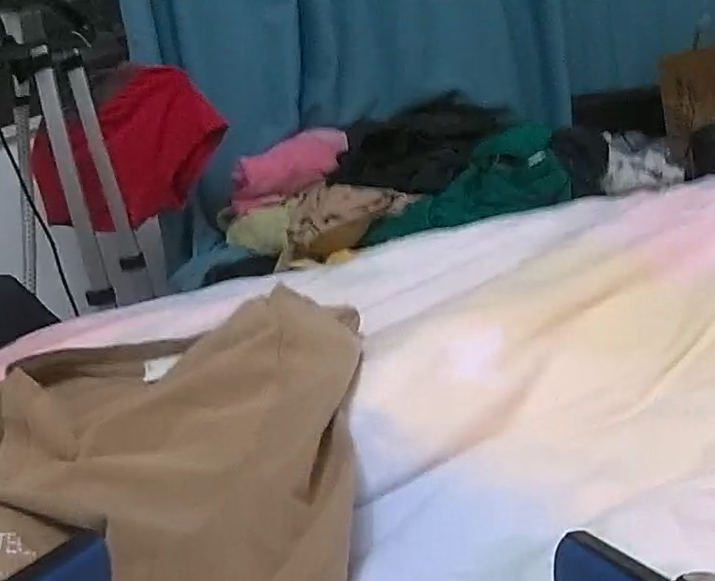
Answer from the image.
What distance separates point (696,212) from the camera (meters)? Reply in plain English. Point (696,212) appears at a camera distance of 0.58 m.
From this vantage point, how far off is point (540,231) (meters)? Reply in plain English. From where the picture was taken, point (540,231) is about 0.62 m away.
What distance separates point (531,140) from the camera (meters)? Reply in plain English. Along the camera's viewing axis, point (531,140) is 1.30 m out.
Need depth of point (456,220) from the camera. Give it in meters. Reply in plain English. The depth of point (456,220) is 1.22 m.
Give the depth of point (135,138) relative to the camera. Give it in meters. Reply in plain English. Measured from the camera, point (135,138) is 1.22 m away.
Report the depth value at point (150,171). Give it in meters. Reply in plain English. Point (150,171) has a depth from the camera of 1.25 m.
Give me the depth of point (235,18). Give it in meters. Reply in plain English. The camera is separated from point (235,18) by 1.45 m.
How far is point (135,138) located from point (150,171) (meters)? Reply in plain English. Point (135,138) and point (150,171) sit about 0.07 m from each other.
